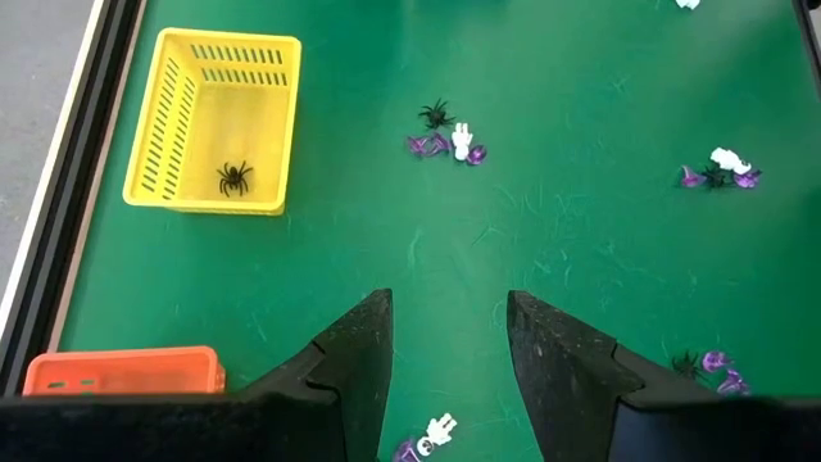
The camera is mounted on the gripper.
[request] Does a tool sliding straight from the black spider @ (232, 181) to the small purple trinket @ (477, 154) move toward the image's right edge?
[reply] yes
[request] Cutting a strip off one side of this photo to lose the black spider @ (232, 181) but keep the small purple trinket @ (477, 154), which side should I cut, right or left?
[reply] left
